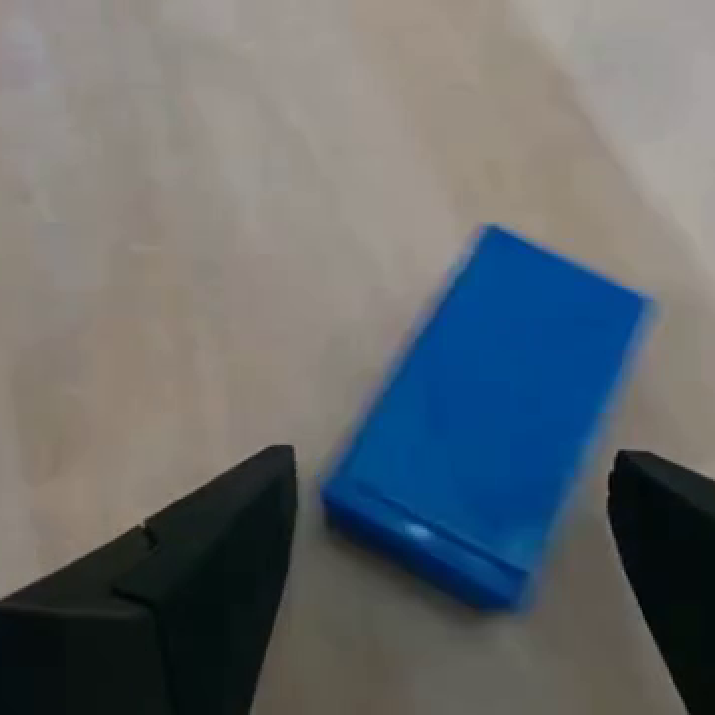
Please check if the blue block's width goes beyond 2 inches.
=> No.
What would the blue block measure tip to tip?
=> Roughly 2.4 inches.
